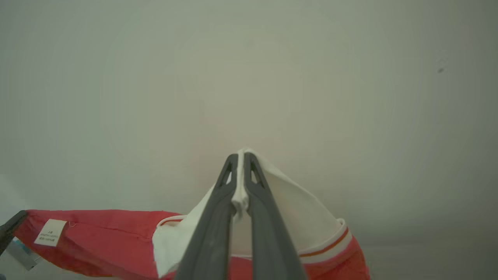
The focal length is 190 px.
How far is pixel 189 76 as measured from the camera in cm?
38.7

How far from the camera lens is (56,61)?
0.47 meters

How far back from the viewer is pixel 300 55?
1.044 ft

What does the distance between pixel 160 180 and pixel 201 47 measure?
364 mm

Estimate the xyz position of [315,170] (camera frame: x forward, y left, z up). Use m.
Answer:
(0.394, -0.138, -0.032)

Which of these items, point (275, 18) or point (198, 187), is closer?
point (275, 18)

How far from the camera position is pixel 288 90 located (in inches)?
13.65

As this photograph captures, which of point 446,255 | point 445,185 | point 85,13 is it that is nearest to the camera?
point 446,255

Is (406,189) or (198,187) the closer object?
(406,189)

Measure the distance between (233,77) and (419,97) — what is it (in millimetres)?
316

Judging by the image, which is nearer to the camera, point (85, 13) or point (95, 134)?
point (85, 13)

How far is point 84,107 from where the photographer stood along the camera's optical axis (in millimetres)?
508

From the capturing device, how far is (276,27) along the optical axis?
0.31 metres

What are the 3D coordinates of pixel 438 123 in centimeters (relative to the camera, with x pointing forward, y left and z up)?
(30.1, -31.3, 5.3)

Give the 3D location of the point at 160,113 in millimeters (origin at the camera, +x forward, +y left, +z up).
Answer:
(444, 205, 98)

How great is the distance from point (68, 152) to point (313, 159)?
75.6cm

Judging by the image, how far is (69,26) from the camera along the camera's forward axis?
0.42 metres

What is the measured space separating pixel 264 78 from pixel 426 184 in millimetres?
360

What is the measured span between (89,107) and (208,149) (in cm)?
35.8

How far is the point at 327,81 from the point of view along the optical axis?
32.3 centimetres

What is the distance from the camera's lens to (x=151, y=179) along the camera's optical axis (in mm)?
544

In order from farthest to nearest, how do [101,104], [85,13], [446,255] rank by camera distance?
[101,104] → [85,13] → [446,255]

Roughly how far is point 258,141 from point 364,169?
0.21m
